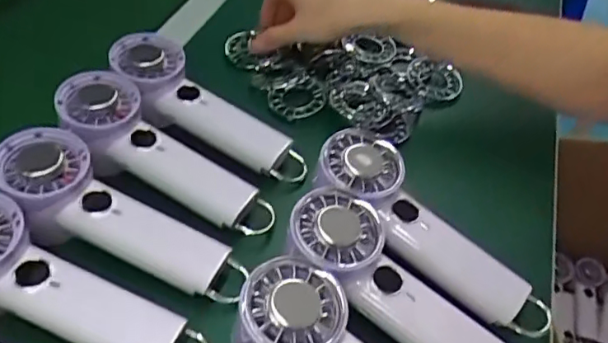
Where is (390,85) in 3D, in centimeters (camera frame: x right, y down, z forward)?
(8.8, -8.8, 56.6)

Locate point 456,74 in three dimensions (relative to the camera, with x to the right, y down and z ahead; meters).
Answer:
(0.158, -0.101, 0.578)

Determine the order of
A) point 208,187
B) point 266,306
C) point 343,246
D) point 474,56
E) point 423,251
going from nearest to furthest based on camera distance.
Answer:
1. point 266,306
2. point 343,246
3. point 423,251
4. point 208,187
5. point 474,56

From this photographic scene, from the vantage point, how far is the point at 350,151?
404 millimetres

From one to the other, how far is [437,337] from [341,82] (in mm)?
281

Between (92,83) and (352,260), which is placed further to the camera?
(92,83)

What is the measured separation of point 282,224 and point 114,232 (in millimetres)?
123

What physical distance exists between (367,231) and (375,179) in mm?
49

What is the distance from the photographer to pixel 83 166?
1.286ft

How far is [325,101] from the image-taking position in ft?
1.758

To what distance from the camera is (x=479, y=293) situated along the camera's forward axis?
380 mm

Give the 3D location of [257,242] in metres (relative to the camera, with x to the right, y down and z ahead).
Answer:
(-0.035, 0.053, 0.417)

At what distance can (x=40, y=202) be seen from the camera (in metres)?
0.366

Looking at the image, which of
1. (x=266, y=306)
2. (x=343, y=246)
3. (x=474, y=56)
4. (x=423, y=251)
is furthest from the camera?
(x=474, y=56)

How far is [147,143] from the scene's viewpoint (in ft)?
1.415

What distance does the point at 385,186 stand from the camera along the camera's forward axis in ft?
1.328

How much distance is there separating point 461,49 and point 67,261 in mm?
432

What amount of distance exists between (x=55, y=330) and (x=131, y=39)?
10.95 inches

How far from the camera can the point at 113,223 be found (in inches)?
15.11

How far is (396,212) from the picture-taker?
0.403m

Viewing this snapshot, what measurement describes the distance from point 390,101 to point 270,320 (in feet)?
0.984

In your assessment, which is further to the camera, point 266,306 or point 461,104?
point 461,104

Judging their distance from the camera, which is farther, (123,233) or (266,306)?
(123,233)
